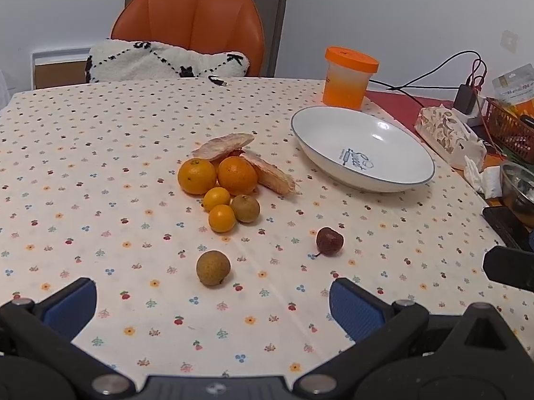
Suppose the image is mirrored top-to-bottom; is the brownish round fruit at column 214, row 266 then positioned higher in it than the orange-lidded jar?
yes
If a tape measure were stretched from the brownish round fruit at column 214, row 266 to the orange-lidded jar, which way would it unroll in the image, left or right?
right
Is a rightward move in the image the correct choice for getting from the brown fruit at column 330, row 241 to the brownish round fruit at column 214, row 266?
no
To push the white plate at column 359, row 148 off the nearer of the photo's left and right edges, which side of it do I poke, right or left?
left
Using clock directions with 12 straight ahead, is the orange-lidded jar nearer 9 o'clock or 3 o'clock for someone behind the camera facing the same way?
3 o'clock
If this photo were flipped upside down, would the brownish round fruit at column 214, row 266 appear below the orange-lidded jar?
no
